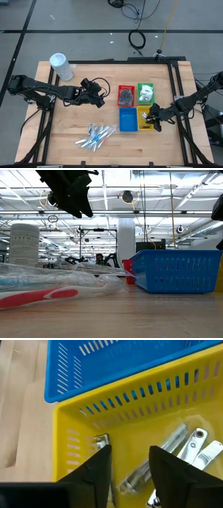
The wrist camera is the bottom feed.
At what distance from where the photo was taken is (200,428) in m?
0.137

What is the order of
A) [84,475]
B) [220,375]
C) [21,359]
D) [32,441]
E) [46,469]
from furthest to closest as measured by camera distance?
[21,359] > [32,441] > [46,469] > [220,375] > [84,475]

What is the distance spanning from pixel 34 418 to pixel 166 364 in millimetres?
194

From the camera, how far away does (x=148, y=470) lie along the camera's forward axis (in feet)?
0.453

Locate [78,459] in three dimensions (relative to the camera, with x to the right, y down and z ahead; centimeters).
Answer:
(-2.9, 3.1, 13.6)

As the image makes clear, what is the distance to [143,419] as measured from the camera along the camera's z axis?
6.30 inches

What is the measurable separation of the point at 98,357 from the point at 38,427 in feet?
0.421

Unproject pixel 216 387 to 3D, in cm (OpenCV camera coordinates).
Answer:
(8.6, -3.1, 12.6)

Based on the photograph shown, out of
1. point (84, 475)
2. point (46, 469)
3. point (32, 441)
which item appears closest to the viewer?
point (84, 475)

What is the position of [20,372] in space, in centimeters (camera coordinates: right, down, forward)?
(-16.5, -9.2, 28.2)

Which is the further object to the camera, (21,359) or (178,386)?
(21,359)

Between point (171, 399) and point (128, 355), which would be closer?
point (171, 399)

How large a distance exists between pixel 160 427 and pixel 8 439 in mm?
219

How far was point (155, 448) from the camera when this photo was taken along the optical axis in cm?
9.4

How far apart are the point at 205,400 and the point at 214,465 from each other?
0.190 ft

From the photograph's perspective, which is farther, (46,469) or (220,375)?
(46,469)

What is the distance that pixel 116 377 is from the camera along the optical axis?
0.123 meters

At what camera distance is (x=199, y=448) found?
129mm

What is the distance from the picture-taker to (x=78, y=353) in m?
0.215

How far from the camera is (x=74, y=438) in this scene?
0.141m

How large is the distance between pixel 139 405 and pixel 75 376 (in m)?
0.099

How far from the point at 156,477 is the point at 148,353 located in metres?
0.155

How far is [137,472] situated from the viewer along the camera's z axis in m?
0.142
